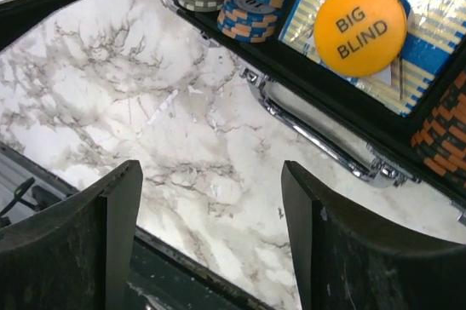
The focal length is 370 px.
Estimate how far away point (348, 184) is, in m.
0.256
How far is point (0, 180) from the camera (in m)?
0.692
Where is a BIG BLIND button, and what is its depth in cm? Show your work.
Location: (360, 21)
Edges: (313, 29), (406, 29)
Apparent size = 406 - 313 = 93 px
Physical size: about 4.8 cm
Distance = focal length * physical size / apparent size = 370 * 4.8 / 93 = 19.1 cm
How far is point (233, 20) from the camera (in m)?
0.233
